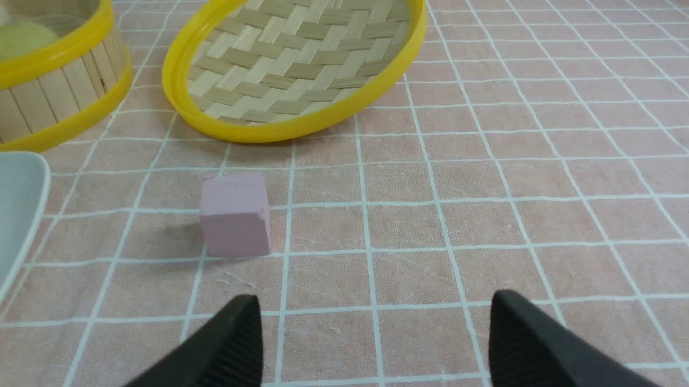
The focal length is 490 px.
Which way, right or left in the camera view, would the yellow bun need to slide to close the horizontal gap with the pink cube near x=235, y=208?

Right

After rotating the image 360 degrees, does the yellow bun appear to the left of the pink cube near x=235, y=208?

Yes

